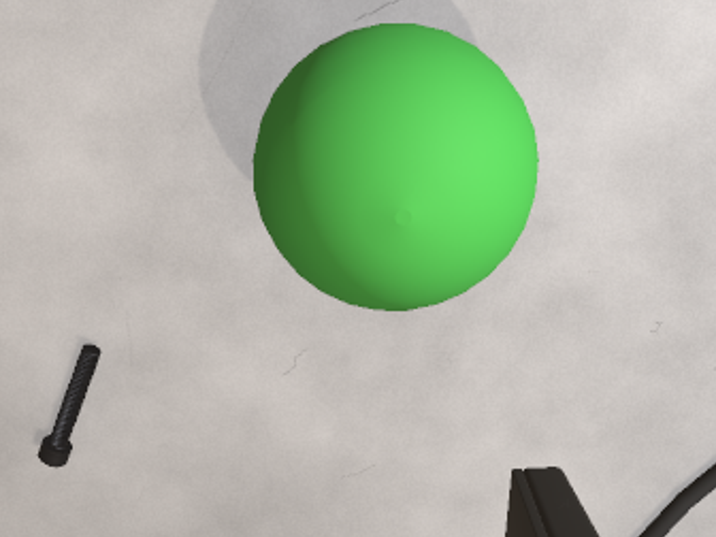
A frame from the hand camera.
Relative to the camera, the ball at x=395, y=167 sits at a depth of 23 centimetres.
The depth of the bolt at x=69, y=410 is 32 centimetres.
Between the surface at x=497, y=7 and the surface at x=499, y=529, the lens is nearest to the surface at x=497, y=7.
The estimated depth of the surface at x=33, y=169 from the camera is 30 centimetres.
